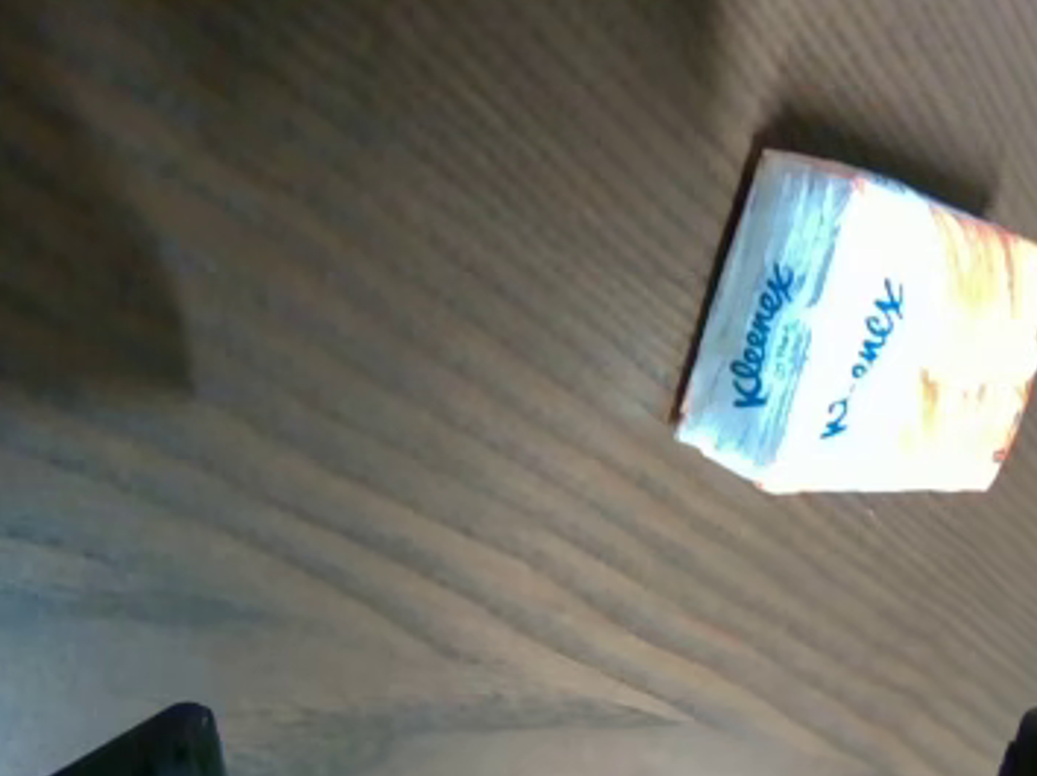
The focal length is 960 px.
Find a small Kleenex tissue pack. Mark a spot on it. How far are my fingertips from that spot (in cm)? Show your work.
Where the fingertips would meet: pixel (597, 761), depth ≈ 9.5 cm
Small Kleenex tissue pack: pixel (883, 306), depth ≈ 15.5 cm
Forward = object depth − fingertip depth = 15.5 − 9.5 = 6.0 cm
Right of the fingertips ≈ 4.6 cm
Down from the fingertips ≈ -5.3 cm
Straight-line distance = √(forward² + right² + down²) = √(6.0² + 4.6² + (-5.3)²) = 9.2 cm
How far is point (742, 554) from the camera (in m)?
0.203
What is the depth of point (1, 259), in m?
0.105
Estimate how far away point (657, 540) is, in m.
0.185
